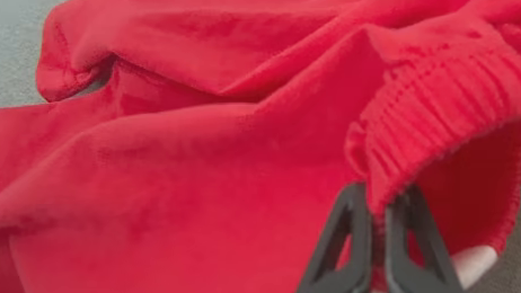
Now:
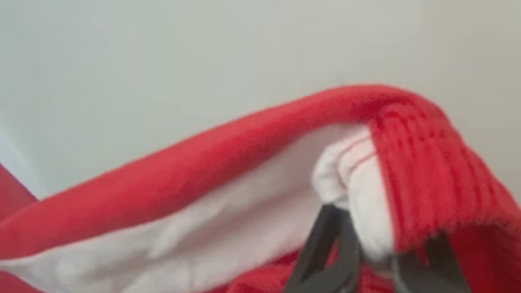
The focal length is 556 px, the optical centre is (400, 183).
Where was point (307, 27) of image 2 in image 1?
out of view
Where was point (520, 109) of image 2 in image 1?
out of view
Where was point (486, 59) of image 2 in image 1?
out of view
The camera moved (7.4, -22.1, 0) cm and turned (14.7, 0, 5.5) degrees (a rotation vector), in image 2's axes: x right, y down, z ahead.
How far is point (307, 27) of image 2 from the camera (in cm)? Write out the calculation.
In image 1: out of view, so can't triangulate
Estimated depth: about 43.3 cm
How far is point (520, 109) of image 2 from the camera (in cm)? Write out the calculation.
In image 1: out of view, so can't triangulate
Estimated depth: about 39.8 cm
